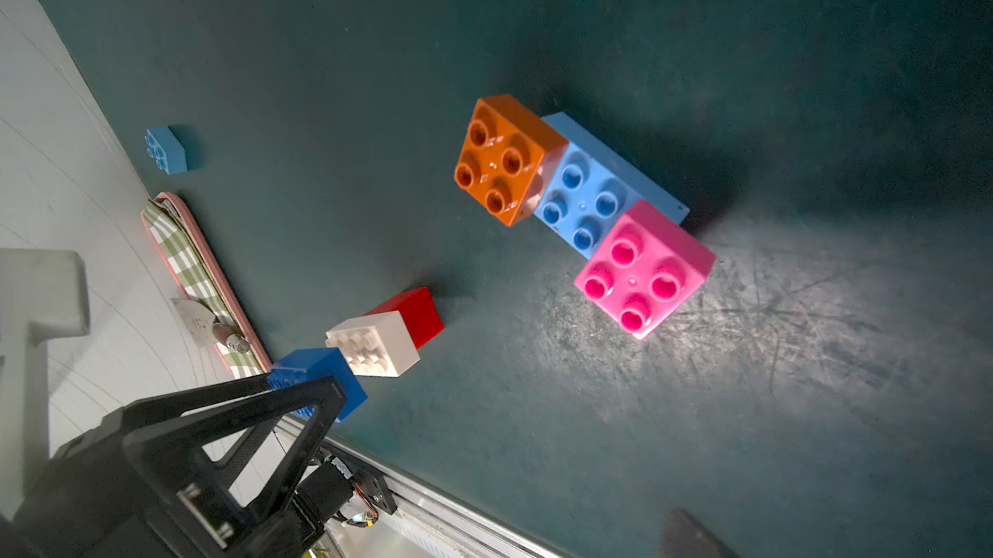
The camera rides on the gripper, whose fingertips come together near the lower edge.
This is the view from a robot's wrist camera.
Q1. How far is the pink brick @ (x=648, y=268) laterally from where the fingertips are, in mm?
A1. right by 59 millimetres

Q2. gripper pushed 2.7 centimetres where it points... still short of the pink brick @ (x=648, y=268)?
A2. yes

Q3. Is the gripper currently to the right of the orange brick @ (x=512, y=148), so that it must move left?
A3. no

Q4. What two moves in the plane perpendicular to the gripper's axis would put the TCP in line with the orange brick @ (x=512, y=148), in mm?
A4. right by 15 millimetres; up by 82 millimetres

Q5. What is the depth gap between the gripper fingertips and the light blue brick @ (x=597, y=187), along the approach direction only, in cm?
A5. approx. 8.6 centimetres

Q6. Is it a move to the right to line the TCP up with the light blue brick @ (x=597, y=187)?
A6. yes

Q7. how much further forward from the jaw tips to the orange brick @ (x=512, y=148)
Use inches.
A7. approx. 3.1 inches

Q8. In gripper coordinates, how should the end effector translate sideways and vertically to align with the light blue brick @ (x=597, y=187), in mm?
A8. right by 48 millimetres; up by 69 millimetres

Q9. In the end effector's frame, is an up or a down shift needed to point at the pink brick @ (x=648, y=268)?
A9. up

